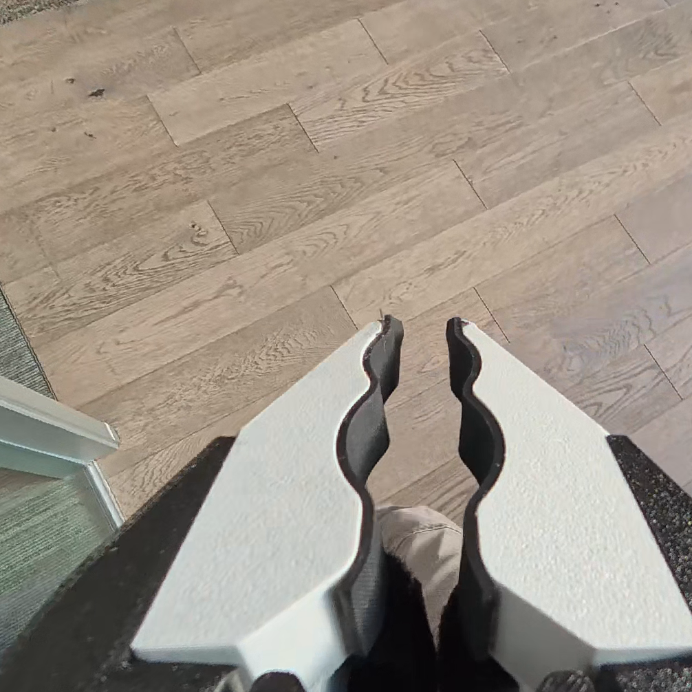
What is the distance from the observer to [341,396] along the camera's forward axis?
4.20 inches

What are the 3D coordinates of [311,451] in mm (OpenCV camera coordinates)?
(-5, 18, 93)

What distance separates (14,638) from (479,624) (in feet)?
4.410

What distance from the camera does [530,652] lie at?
0.209 ft

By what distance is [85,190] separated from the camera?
144.3cm

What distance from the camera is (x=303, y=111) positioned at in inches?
59.58

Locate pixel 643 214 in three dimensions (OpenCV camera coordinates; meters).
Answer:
(0.803, -0.350, 1.407)

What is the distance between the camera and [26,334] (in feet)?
4.357

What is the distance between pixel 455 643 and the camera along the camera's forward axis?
11.1cm

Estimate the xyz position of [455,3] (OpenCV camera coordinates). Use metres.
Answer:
(0.331, -0.972, 1.636)

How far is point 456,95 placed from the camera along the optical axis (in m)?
1.531

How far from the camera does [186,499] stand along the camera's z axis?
0.086 meters

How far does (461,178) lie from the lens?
1.446 metres
